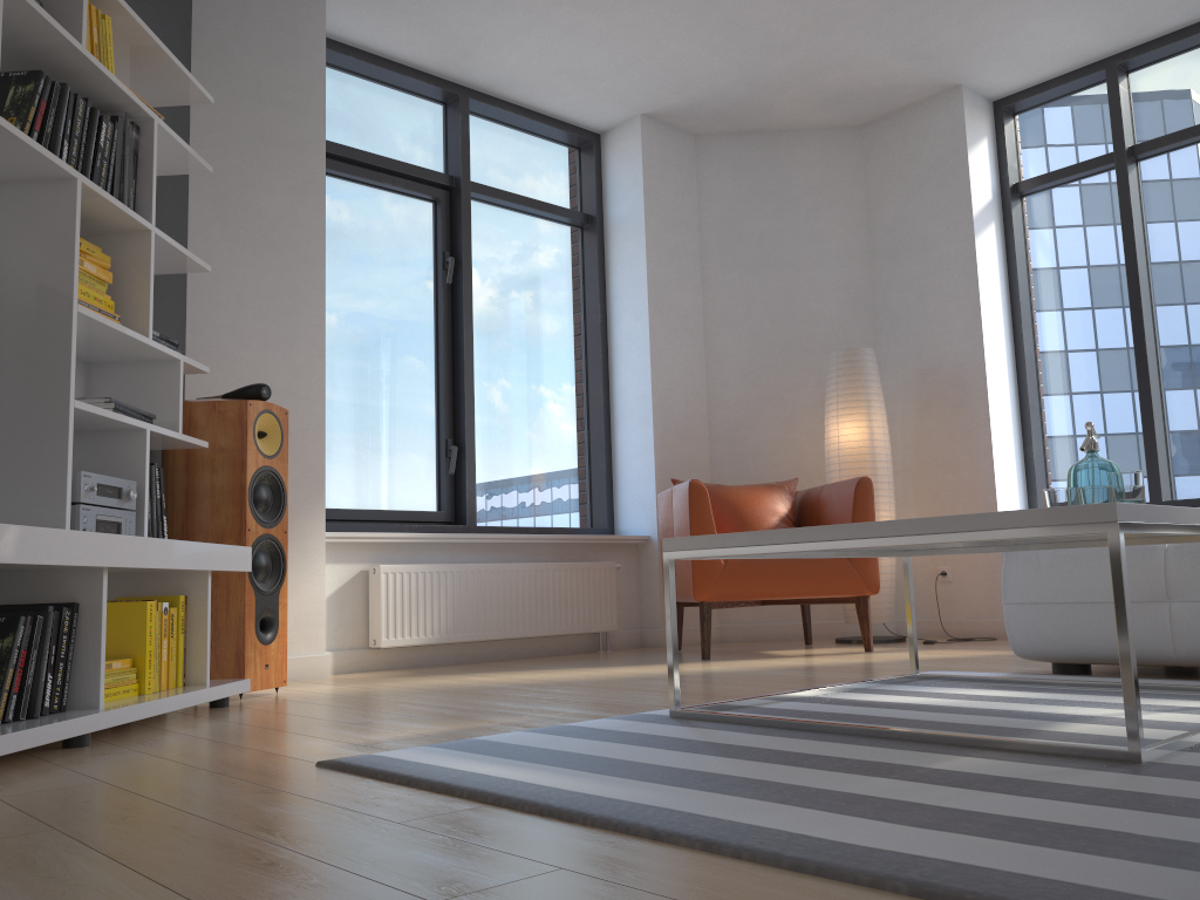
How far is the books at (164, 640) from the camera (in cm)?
310.9
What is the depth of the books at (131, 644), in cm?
293.5
